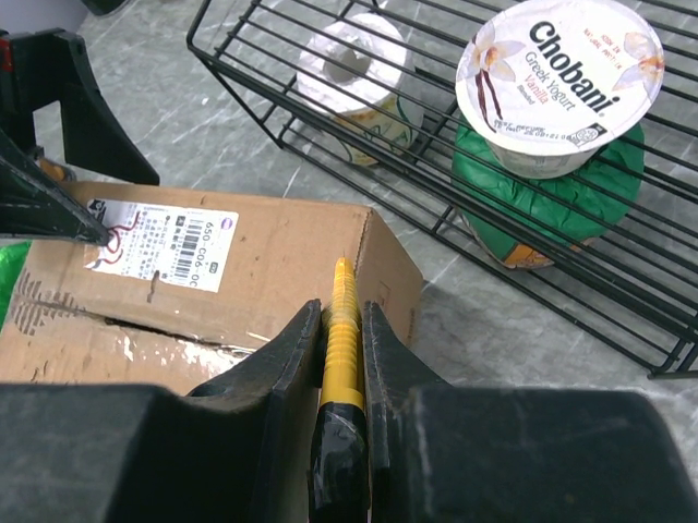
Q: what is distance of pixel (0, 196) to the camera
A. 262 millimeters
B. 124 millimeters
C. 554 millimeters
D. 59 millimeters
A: A
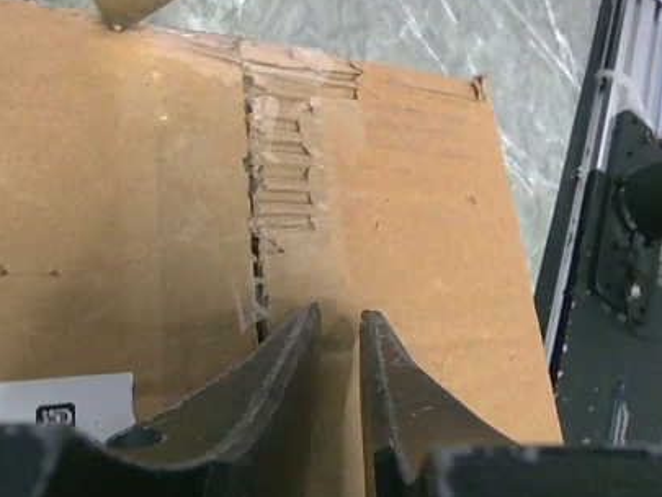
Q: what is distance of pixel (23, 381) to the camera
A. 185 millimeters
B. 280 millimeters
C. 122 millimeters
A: C
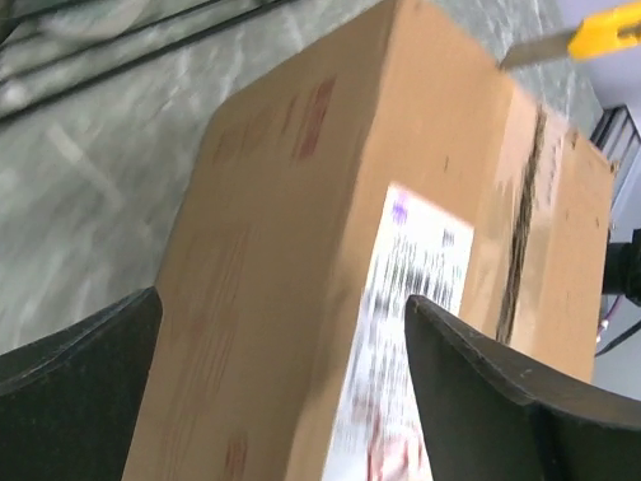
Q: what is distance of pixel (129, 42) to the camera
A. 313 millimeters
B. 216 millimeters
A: A
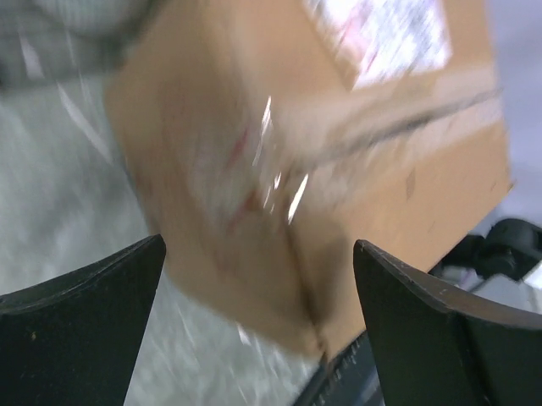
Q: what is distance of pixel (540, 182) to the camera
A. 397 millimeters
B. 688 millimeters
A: B
